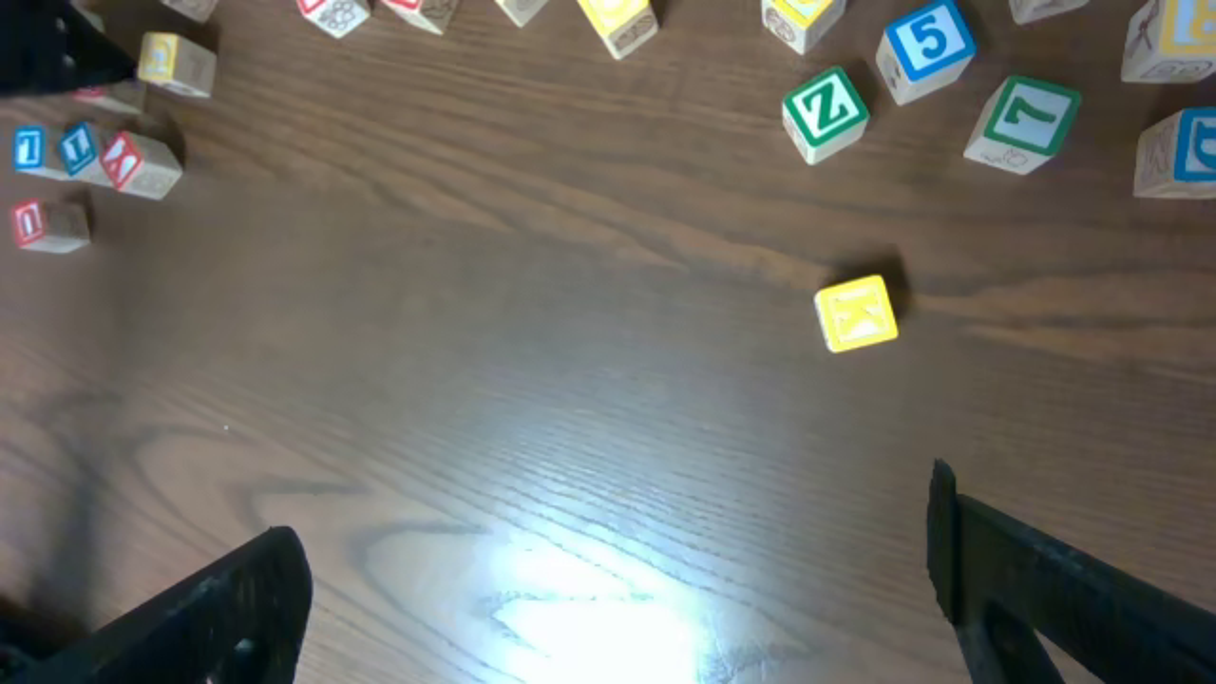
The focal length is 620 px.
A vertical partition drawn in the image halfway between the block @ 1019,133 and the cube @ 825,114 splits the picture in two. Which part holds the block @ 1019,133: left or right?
right

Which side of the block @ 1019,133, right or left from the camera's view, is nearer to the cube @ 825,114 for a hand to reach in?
left

